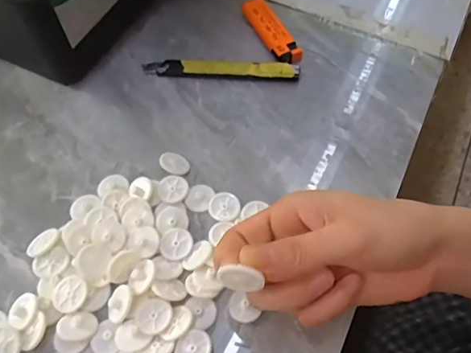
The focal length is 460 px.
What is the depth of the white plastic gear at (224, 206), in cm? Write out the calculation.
Opposite edges: (208, 206), (241, 206)
True size ≈ 2.3 cm
Size in pixels = 241 - 208 = 33 px
Depth = focal length * true size / size in pixels = 460 * 2.3 / 33 = 32.1 cm
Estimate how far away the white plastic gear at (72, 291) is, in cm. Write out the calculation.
Opposite edges: (70, 275), (70, 312)
True size ≈ 2.3 cm
Size in pixels = 312 - 275 = 37 px
Depth = focal length * true size / size in pixels = 460 * 2.3 / 37 = 28.6 cm
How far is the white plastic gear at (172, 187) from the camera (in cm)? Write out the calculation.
Opposite edges: (156, 188), (189, 188)
True size ≈ 2.3 cm
Size in pixels = 189 - 156 = 33 px
Depth = focal length * true size / size in pixels = 460 * 2.3 / 33 = 32.1 cm
